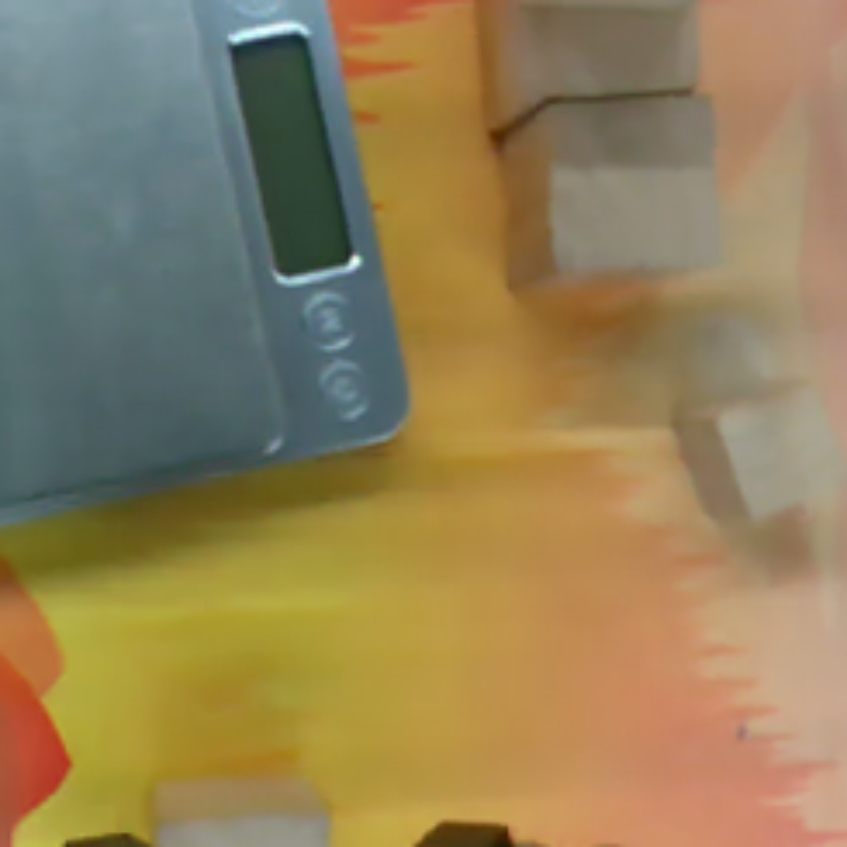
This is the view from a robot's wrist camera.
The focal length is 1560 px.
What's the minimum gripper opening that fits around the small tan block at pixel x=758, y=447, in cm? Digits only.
2.6
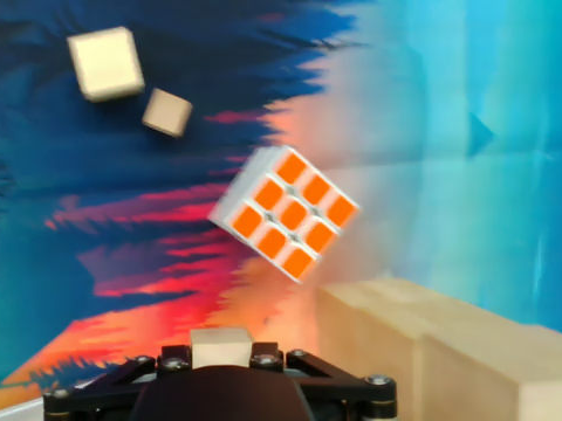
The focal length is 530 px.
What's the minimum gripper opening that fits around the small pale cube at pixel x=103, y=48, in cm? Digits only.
3.4
